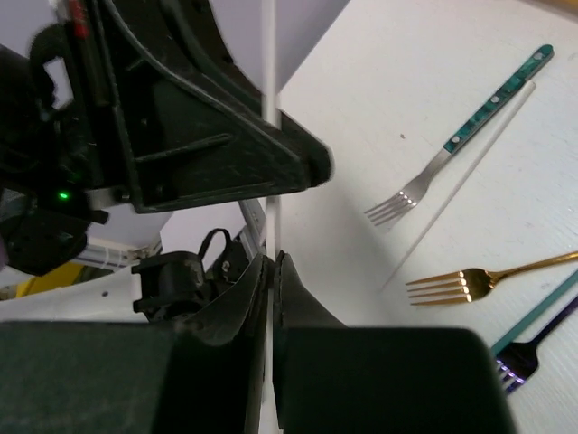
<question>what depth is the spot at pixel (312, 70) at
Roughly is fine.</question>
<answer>21 inches</answer>
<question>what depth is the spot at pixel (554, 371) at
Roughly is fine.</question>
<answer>10 inches</answer>
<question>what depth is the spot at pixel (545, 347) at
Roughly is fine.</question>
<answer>10 inches</answer>
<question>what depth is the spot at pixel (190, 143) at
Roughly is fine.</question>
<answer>6 inches</answer>
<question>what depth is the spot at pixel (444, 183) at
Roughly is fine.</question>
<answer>13 inches</answer>
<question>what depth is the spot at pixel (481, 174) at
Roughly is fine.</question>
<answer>12 inches</answer>
